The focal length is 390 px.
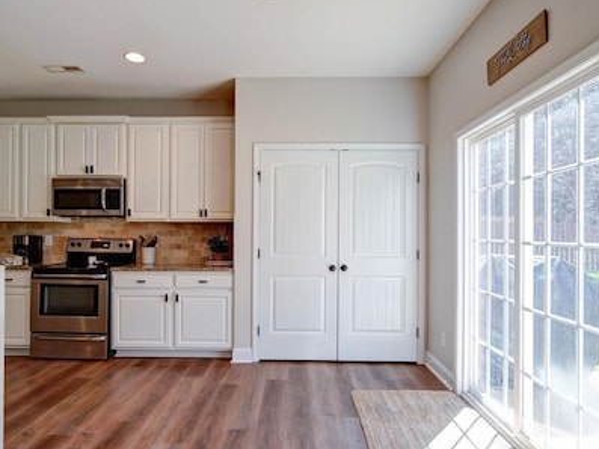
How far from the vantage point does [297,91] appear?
3.62m

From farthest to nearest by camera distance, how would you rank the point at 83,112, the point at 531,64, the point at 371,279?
the point at 83,112 → the point at 371,279 → the point at 531,64

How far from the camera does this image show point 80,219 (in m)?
4.18

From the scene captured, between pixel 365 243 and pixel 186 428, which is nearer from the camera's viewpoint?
pixel 186 428

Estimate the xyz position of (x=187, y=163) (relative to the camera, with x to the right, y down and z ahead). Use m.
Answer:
(-1.15, -0.62, 3.94)

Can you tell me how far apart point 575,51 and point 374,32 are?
4.70ft

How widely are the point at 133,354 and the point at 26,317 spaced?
1.09 metres

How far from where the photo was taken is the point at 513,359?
220 centimetres

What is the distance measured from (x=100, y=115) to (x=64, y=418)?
3041 millimetres

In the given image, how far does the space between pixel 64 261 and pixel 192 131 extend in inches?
80.2

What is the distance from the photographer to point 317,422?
241 centimetres

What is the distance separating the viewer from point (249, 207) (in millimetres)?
3589

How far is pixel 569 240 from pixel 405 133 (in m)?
2.02

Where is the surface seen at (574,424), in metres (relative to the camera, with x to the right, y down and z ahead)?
(1.23, 0.90, 1.76)

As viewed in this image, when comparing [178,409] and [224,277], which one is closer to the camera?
[178,409]

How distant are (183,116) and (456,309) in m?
3.26

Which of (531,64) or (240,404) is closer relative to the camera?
(531,64)

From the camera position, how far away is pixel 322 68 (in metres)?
3.42

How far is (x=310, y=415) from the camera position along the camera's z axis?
2.51m

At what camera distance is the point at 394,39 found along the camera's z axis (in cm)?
292

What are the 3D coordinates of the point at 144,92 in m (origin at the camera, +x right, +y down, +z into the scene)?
(-1.61, -1.36, 4.00)

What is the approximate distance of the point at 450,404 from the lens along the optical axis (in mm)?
2704

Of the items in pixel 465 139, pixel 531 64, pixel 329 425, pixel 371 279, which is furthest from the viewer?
pixel 371 279
